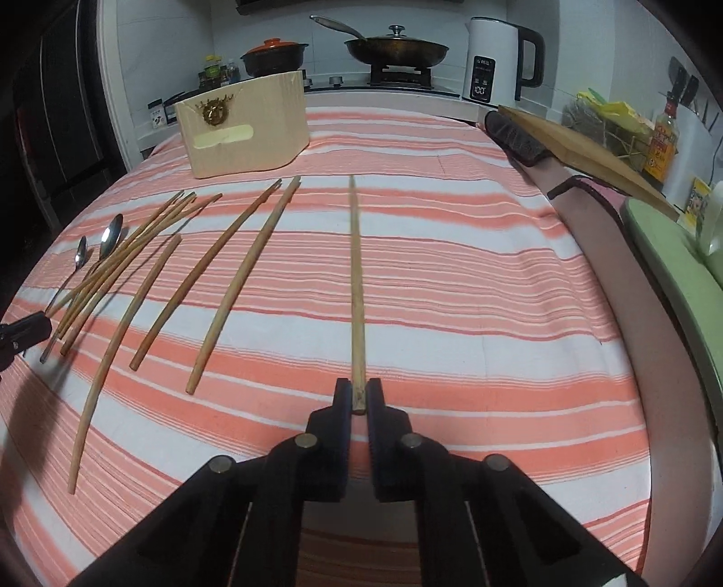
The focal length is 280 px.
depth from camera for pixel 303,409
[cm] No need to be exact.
I'd estimate 12 centimeters.
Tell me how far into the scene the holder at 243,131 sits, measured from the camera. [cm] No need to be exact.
Maybe 26 centimeters.
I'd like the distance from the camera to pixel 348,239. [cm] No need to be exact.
Maybe 20 centimeters.
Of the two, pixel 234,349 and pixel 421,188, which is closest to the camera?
The closer one is pixel 234,349.
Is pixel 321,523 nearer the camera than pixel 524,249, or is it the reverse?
The nearer one is pixel 321,523.
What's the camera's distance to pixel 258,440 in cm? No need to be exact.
Roughly 11 centimeters.
